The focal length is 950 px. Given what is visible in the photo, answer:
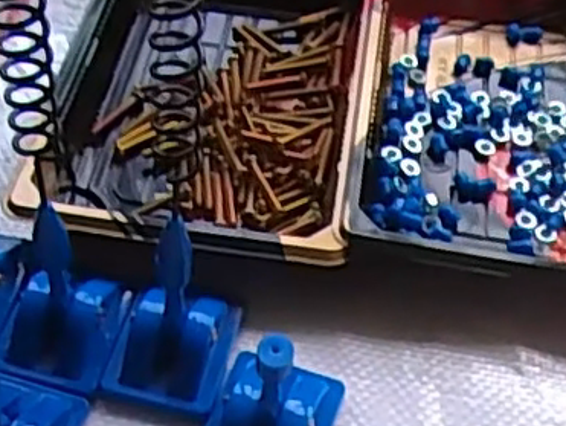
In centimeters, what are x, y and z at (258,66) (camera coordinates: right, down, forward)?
(-1.0, -5.8, 37.5)

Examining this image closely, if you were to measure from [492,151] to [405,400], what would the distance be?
10.9 centimetres

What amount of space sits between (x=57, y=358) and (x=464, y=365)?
124 mm

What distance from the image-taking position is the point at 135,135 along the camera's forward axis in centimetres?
35.3

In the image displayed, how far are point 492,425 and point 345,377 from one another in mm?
45

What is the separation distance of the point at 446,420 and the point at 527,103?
0.140 m

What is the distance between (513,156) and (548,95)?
0.041m

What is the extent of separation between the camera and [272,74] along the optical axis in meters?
0.373

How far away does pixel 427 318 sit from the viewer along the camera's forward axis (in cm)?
31.5

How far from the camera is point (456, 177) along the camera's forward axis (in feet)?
1.115

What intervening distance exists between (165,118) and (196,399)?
0.121 m

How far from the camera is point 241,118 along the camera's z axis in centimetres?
35.3

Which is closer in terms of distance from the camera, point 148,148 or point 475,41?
point 148,148

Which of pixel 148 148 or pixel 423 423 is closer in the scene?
pixel 423 423

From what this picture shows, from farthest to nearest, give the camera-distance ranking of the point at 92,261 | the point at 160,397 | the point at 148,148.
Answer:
1. the point at 148,148
2. the point at 92,261
3. the point at 160,397

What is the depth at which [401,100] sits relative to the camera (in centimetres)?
36.4

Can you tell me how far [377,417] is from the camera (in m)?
0.283

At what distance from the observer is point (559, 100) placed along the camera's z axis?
371 millimetres

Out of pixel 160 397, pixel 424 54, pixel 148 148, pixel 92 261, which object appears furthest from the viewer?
pixel 424 54

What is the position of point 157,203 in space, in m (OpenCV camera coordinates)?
(-0.043, -0.003, 0.330)

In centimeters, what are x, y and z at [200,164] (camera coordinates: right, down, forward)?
(-2.9, -1.7, 34.0)

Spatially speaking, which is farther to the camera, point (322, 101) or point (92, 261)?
point (322, 101)

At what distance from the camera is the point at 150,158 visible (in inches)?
13.67
